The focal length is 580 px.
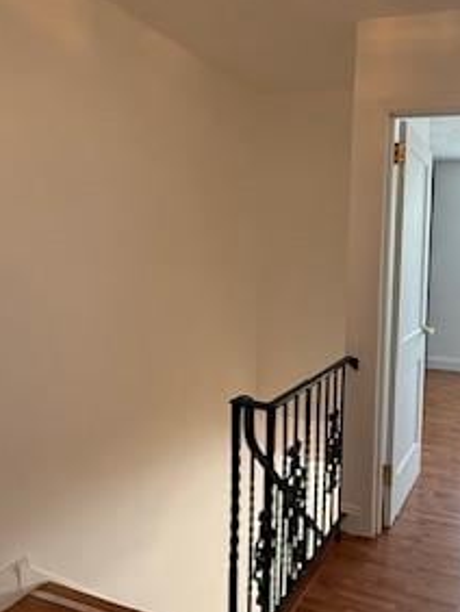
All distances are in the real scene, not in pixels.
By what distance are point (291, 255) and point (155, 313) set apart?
124cm

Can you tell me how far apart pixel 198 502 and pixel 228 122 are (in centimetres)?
242

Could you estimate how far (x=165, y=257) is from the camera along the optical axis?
10.8 feet

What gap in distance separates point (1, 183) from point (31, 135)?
0.25 metres

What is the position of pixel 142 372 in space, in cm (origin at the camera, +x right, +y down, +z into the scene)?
(-44, 35, 318)

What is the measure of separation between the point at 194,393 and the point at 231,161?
1.51m

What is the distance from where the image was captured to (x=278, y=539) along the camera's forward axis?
7.76 ft

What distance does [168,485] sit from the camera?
3.44 meters

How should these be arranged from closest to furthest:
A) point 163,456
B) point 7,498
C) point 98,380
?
point 7,498 → point 98,380 → point 163,456

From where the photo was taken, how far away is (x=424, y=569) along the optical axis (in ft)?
8.18

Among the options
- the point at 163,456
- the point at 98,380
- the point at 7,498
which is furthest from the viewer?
the point at 163,456

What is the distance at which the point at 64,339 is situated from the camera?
2.67 meters

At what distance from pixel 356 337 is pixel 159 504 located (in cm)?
153

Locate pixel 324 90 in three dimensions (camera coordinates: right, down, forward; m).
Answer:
(0.65, -1.44, 3.77)

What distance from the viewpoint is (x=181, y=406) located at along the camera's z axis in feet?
11.5

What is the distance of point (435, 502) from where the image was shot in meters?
3.16

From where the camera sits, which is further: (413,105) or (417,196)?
(417,196)

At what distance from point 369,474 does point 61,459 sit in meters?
1.43

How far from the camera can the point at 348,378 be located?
2.78m

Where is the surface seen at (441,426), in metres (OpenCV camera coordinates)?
(1.74, 0.98, 4.52)

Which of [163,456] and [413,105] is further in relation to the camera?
[163,456]

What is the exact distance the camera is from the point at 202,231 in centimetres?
358
